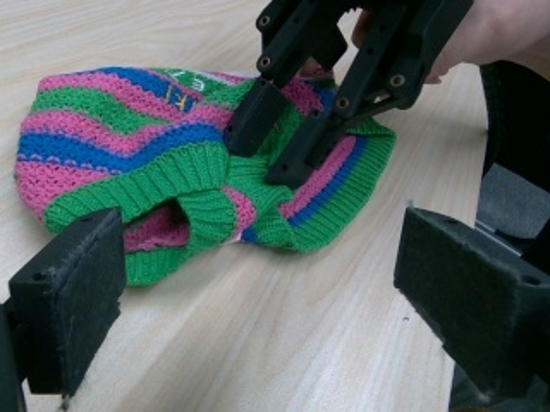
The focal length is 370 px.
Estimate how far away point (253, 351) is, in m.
0.14
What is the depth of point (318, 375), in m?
0.15
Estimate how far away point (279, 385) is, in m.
0.14
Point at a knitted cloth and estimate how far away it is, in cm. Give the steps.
Position in the image: (121, 143)
Edges: (16, 172), (373, 184)
Size in pixels = sqrt((373 - 16)^2 + (184 - 172)^2) = 357 px
Physical size ≈ 17.5 cm
Distance = focal length * physical size / size in pixels = 370 * 17.5 / 357 = 18.1 cm
